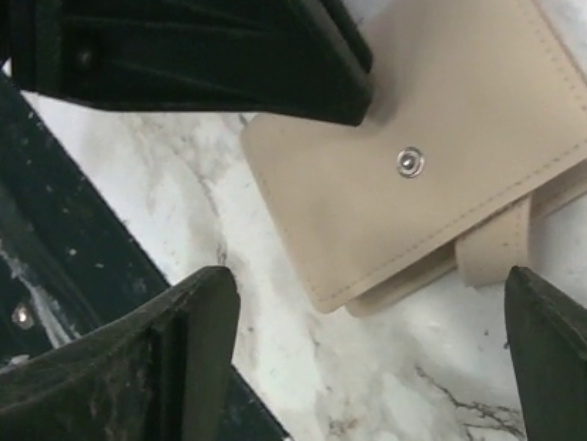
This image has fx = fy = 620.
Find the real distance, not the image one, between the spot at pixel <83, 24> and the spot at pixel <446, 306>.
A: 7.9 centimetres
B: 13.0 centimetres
B
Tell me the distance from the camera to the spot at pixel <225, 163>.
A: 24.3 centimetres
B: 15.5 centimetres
A
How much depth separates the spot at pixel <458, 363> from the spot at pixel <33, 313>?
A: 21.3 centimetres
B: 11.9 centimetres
B
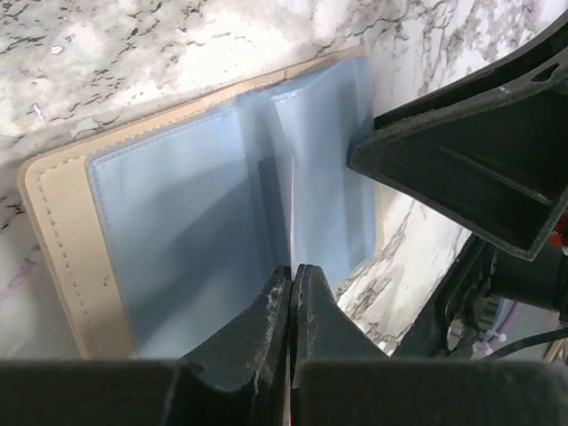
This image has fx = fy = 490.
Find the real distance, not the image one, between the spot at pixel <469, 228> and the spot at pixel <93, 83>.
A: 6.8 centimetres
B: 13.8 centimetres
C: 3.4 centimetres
B
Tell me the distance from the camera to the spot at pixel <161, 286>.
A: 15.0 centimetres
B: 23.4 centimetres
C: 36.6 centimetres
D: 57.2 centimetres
A
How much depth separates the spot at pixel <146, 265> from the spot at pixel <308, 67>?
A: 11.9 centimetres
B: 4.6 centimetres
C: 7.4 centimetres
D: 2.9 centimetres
B
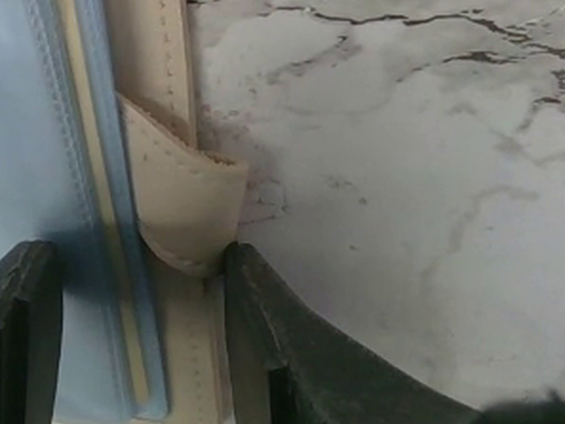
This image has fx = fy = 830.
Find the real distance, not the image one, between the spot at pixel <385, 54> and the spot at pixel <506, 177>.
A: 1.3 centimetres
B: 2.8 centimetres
B
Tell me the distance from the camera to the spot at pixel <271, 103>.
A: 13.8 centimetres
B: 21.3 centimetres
A
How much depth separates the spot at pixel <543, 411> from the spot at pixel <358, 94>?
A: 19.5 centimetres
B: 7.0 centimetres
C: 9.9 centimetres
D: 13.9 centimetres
C
